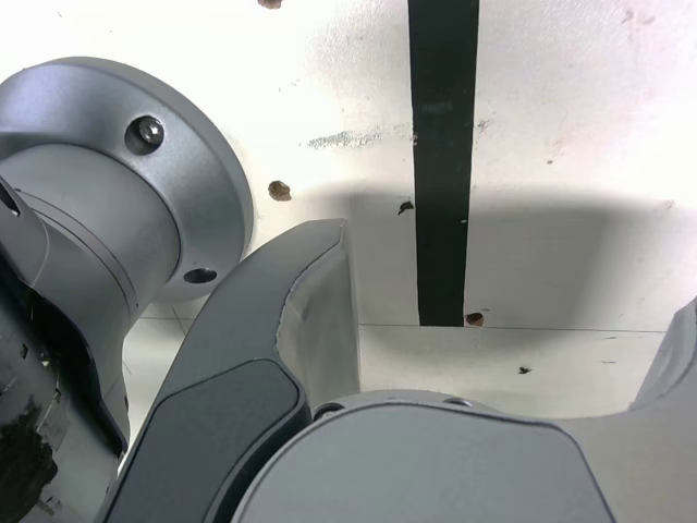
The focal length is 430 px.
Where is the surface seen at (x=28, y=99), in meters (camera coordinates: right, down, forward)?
(-0.104, -0.053, 0.138)

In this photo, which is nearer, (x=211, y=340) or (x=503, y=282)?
(x=211, y=340)

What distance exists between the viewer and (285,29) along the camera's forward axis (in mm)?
131

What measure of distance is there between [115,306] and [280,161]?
2.95 inches

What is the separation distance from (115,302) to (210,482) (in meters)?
0.084

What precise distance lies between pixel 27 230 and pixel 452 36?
0.126 metres

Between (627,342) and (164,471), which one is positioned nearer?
(164,471)

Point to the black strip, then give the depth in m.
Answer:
(443, 163), 0.150 m

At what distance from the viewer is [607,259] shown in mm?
164

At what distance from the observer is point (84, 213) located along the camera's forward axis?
12.2 centimetres

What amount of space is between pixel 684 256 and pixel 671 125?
2.16 inches

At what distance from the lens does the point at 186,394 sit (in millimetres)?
70

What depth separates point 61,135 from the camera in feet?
0.451

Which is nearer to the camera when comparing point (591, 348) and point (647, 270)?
point (647, 270)

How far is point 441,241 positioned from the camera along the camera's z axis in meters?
0.170

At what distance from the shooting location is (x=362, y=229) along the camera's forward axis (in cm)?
17.2

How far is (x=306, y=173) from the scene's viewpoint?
16.0 centimetres

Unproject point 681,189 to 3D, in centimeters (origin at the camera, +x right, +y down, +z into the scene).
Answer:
(11.4, -2.5, 14.3)
